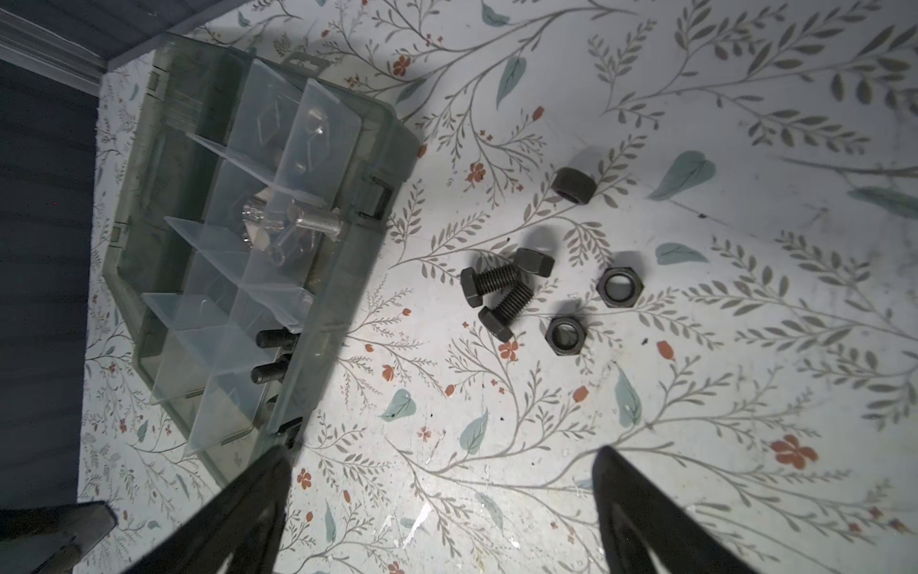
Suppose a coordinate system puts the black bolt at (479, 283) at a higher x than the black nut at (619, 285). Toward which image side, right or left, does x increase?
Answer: left
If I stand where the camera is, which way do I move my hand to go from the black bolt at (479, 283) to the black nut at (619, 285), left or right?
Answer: right
